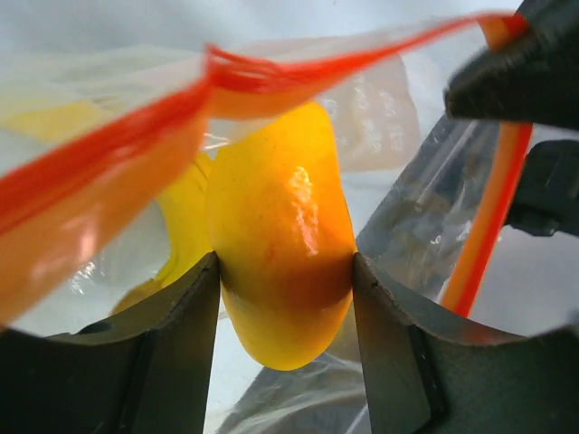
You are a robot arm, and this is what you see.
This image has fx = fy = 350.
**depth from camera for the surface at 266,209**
Maybe 0.122 metres.

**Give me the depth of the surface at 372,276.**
It's 0.114 metres away.

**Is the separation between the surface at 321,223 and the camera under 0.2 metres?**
yes

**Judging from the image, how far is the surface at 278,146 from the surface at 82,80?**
Estimated: 0.206 metres.

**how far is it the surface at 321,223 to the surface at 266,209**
approx 0.020 metres

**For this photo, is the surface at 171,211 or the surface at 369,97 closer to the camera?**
The surface at 171,211 is in front.

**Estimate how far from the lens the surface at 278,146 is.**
I'd say 0.126 metres.

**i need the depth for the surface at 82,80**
Estimated at 0.254 metres.

